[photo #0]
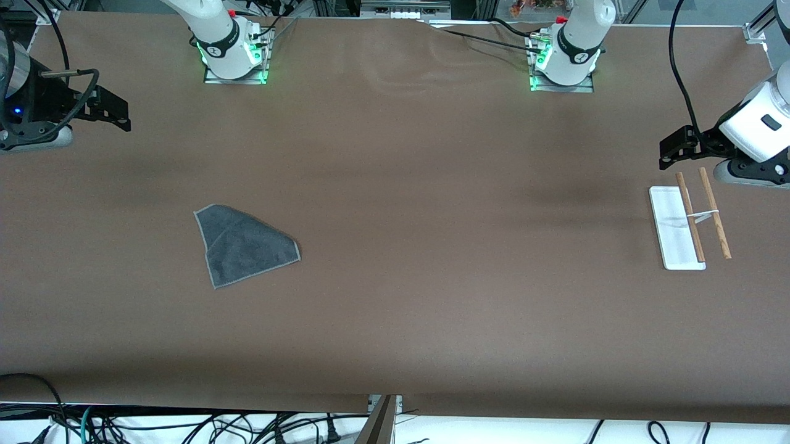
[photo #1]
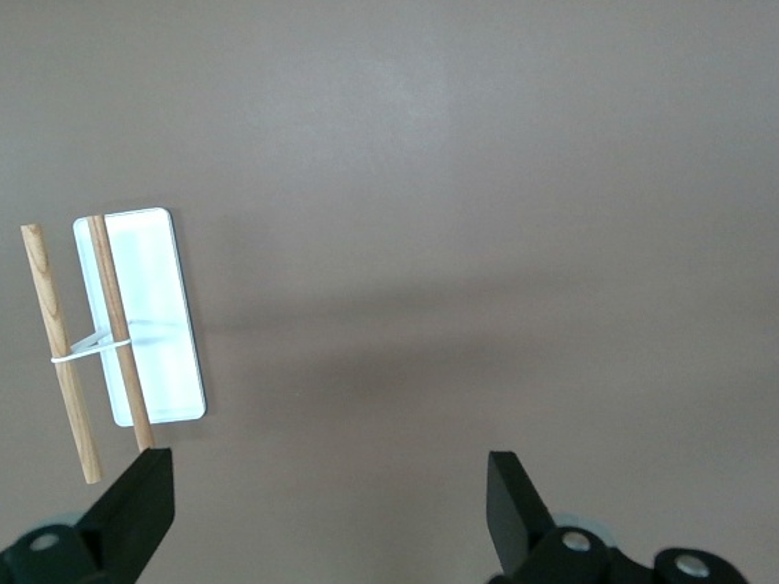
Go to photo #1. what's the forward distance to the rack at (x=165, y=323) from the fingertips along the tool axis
368 millimetres
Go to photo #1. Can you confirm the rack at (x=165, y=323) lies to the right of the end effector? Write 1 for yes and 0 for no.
0
